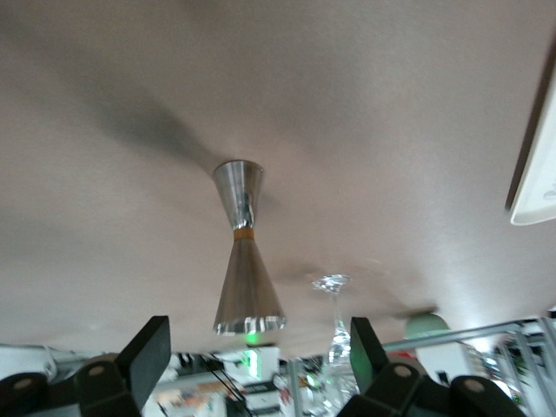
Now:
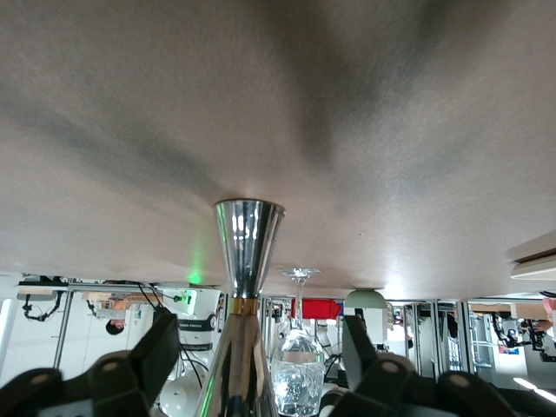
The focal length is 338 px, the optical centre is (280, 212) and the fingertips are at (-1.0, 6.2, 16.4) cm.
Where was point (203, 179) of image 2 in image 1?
[193, 143]
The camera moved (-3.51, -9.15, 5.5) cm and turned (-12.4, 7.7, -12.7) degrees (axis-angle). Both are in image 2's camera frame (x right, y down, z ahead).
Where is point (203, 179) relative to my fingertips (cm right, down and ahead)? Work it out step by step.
Match in image 1: (193, 143)
Lens distortion: small
Corrected for the turn = (193, 143) rotated by (12.4, -7.7, 12.7) degrees = (162, 32)
Parallax in y = 32 - 179 = -147 px
Pixels from centre = 32 - 212 = -180 px
Depth = (focal length * move down - pixels from centre * move ahead) / parallax = (338 * (-9.15) - (-180) * 5.5) / (-147) = (-3092.7 - (-990)) / (-147) = -2102.7 / (-147) = 14.3 cm
Right of the camera = (x - centre x) * depth / focal length = (203 - 280) * 14.3 / 338 = -3.3 cm
Down from the camera = (y - centre y) * depth / focal length = (179 - 212) * 14.3 / 338 = -1.4 cm
Offset = (right, down, depth) - fingertips = (-3.3, -1.4, 14.3) - (-1.0, 6.2, 16.4) = (-2.3, -7.6, -2.1) cm
Is that point where the fingertips would close? no
